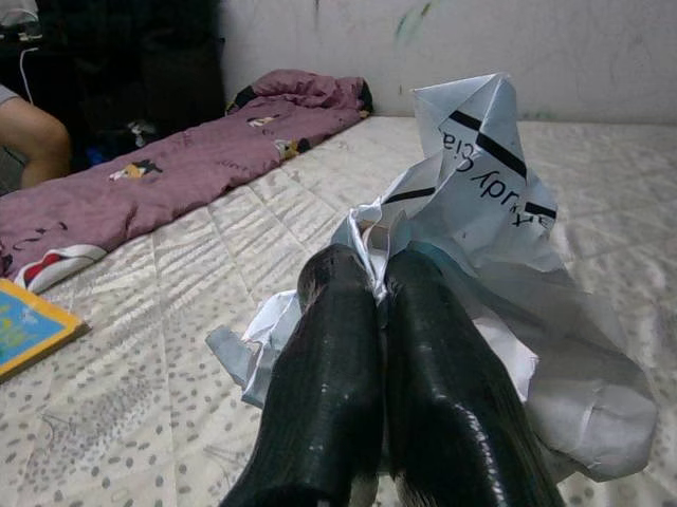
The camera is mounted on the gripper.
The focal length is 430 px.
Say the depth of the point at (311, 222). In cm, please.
67.3 centimeters.

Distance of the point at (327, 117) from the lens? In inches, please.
47.8 inches.

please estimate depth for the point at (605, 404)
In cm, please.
9.6 centimeters.

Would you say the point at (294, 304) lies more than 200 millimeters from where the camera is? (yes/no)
No.

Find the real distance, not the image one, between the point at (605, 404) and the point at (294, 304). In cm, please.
7.4 centimeters.

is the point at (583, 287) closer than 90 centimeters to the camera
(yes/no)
Yes.

